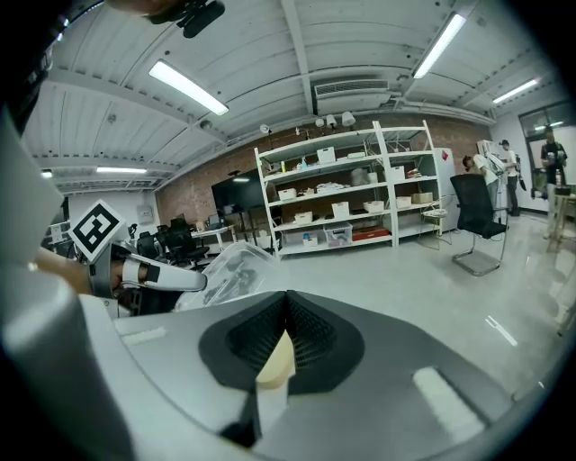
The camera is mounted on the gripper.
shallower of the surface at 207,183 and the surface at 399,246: the surface at 399,246
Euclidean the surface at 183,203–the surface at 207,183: 1.27 m
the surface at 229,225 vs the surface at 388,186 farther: the surface at 229,225
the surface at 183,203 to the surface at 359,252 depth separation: 1.53 m
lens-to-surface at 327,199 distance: 2.77 m
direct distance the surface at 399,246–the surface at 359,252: 0.74 m
